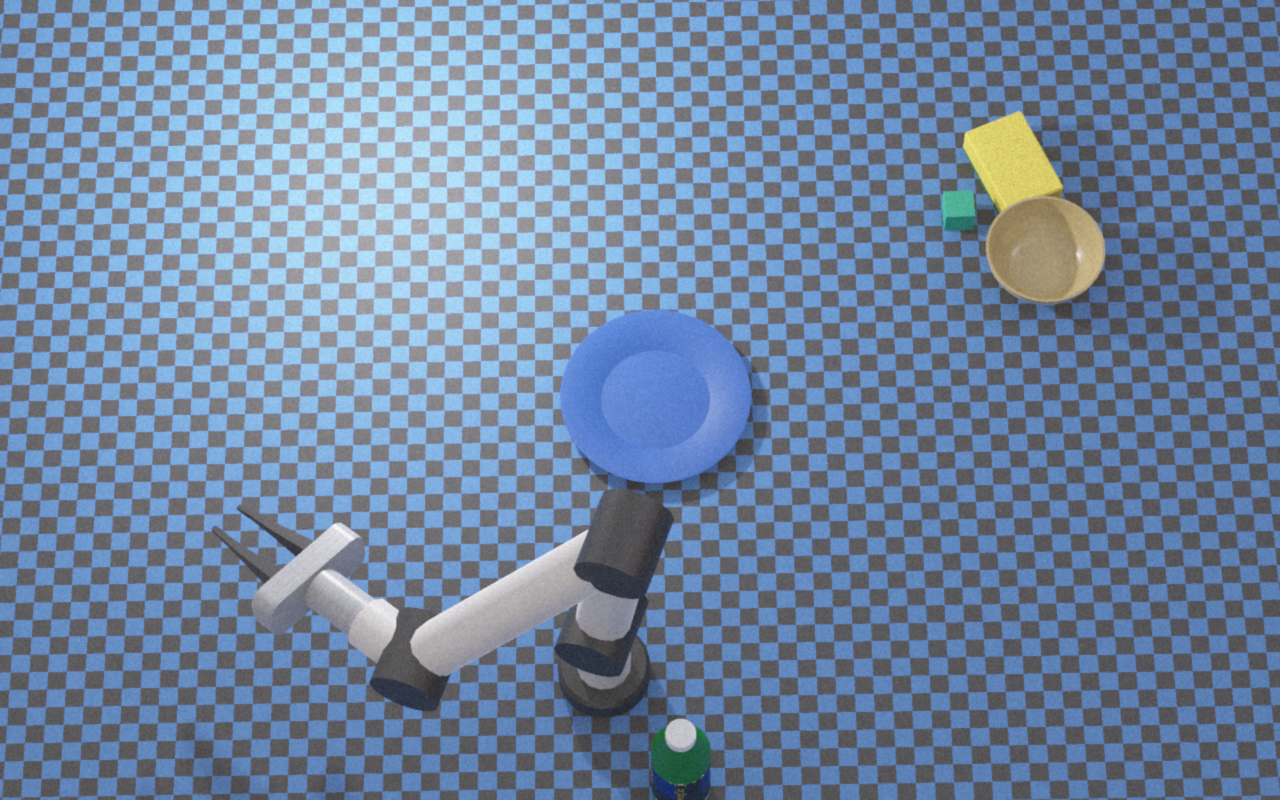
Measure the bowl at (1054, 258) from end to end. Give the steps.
Actual span ≈ 12.5 cm
Edge pixels: (1004, 209), (1085, 289)
Apparent span = √((1085 - 1004)² + (289 - 209)²) = 114 px
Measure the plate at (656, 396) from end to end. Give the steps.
Actual span ≈ 20.5 cm
Edge pixels: (560, 396), (750, 396)
Apparent span = 750 - 560 = 190 px
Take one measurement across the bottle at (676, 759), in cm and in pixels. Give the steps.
Actual span ≈ 5.9 cm
Edge pixels: (651, 759), (710, 759)
Apparent span = 710 - 651 = 59 px
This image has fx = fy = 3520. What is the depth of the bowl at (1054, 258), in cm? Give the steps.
Distance from the camera = focal length · actual span / apparent span = 3520 · 12.5 / 114 = 386.0 cm
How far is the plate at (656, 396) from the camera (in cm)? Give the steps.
Distance from the camera = focal length · actual span / apparent span = 3520 · 20.5 / 190 = 379.8 cm
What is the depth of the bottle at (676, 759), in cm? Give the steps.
Distance from the camera = focal length · actual span / apparent span = 3520 · 5.9 / 59 = 352.0 cm
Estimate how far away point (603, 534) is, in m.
3.30
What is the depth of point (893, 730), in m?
3.65
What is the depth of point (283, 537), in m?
3.62
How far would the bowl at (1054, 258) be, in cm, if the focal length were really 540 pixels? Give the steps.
Distance from the camera = focal length · actual span / apparent span = 540 · 12.5 / 114 = 59.2 cm
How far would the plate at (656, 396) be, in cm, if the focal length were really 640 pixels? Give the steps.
Distance from the camera = focal length · actual span / apparent span = 640 · 20.5 / 190 = 69.1 cm
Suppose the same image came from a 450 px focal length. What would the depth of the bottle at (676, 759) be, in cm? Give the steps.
Distance from the camera = focal length · actual span / apparent span = 450 · 5.9 / 59 = 45.0 cm
